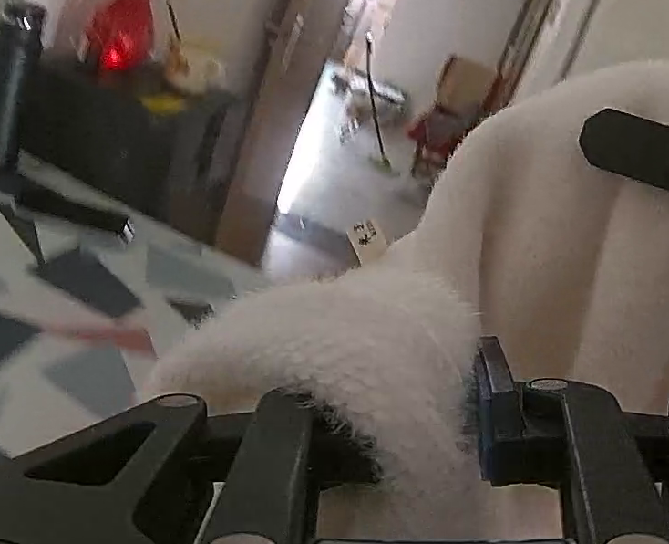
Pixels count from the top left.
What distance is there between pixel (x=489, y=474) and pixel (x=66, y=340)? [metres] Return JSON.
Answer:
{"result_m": 0.66}
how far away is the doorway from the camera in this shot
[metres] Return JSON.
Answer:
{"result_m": 3.31}
